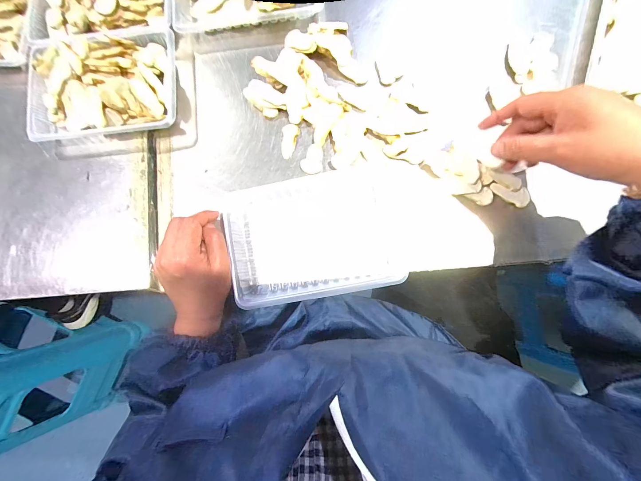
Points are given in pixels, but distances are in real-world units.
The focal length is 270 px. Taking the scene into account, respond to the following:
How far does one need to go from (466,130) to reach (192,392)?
15.95 inches

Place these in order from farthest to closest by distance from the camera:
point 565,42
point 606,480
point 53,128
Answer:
point 53,128
point 565,42
point 606,480

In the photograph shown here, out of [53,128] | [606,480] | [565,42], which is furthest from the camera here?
[53,128]

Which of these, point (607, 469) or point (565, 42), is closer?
point (607, 469)

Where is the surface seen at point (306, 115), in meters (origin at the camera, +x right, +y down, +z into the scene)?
(-0.019, -0.166, 0.365)

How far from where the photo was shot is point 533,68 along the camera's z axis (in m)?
0.342

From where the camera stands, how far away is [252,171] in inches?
14.77

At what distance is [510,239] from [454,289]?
0.097 meters

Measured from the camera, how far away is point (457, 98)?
0.353 meters

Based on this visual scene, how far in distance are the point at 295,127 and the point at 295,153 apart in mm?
35

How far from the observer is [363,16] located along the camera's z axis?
0.385 meters

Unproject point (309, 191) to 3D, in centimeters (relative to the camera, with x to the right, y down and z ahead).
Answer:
(-1.4, -6.3, 35.8)

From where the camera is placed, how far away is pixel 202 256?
0.320 meters

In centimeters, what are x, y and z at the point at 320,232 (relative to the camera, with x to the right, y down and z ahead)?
(0.1, -1.0, 35.7)

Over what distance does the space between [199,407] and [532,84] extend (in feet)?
1.641

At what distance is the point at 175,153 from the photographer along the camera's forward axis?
1.285ft

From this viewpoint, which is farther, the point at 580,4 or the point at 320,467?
the point at 580,4

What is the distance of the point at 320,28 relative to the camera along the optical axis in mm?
370

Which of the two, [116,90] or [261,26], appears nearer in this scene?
[116,90]

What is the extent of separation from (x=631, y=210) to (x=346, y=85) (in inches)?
12.63

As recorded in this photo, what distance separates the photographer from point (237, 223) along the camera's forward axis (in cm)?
35.3

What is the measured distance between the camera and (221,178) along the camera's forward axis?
378 millimetres

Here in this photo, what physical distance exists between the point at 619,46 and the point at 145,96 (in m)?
0.585
